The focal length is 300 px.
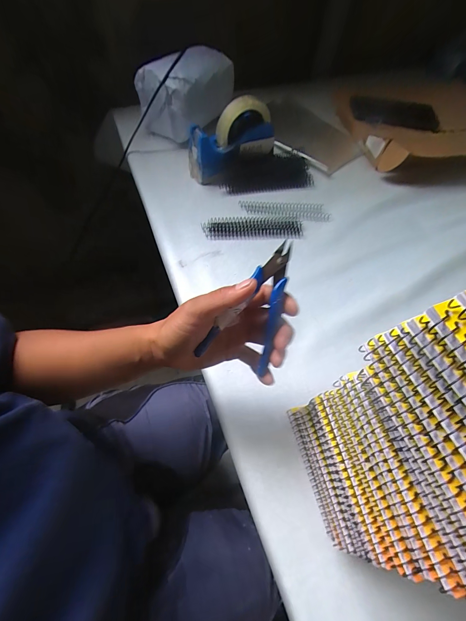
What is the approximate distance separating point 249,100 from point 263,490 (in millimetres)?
574

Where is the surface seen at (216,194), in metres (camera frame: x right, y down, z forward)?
(-0.031, -0.221, 0.562)

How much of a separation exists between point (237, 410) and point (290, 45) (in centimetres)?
82.6

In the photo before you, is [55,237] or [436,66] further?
[55,237]

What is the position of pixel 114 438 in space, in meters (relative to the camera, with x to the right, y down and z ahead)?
(-0.173, 0.187, 0.432)

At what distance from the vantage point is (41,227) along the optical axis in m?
0.979

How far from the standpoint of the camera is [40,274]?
1.103 metres

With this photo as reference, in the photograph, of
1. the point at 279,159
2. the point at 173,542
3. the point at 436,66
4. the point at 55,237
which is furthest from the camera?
the point at 55,237

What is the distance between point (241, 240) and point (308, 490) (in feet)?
1.215

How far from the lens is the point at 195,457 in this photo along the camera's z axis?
0.477 m

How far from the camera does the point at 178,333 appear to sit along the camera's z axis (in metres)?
0.243

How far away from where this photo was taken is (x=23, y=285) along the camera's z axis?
3.656 ft

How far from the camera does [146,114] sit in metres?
0.616

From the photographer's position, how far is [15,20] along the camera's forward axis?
1.840 feet

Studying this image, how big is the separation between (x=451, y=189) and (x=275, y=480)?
2.084 feet

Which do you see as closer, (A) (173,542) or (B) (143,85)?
(A) (173,542)

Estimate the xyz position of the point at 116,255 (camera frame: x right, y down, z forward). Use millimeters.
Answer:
(-437, -205, 1110)

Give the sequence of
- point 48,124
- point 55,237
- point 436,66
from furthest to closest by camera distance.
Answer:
1. point 55,237
2. point 436,66
3. point 48,124

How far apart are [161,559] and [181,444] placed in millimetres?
142

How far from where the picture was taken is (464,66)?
80.6cm

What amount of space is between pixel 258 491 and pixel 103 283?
1051 millimetres

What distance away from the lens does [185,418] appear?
1.630ft

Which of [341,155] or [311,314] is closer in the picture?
[311,314]
